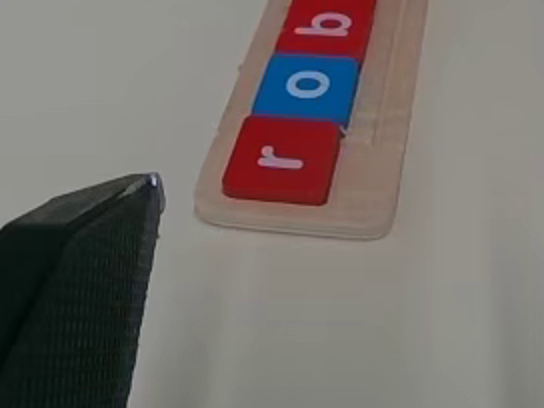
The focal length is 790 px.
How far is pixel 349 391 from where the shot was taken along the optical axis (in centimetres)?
18.5

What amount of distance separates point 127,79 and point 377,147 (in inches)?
3.68

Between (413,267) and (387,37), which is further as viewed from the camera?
(387,37)

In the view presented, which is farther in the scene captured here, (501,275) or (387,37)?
(387,37)

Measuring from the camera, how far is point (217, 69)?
26.5cm

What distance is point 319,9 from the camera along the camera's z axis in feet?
0.840

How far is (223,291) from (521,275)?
7.6cm

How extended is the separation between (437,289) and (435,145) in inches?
1.97

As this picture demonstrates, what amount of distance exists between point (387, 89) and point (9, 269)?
0.584ft

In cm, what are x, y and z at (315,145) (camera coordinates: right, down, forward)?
(1.2, -1.7, 22.0)

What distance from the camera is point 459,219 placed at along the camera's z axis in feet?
0.692

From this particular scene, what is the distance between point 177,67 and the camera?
26.8cm

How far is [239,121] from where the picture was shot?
24.0 centimetres

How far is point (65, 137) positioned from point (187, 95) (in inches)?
1.57

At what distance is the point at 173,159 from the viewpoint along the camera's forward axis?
0.795ft

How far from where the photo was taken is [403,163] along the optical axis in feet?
0.723

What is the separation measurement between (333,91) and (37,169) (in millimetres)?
93

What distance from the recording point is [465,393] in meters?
0.180

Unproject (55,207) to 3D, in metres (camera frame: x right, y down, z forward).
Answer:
(-0.024, 0.000, 0.090)

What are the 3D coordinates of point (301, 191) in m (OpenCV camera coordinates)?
(0.008, -0.004, 0.212)
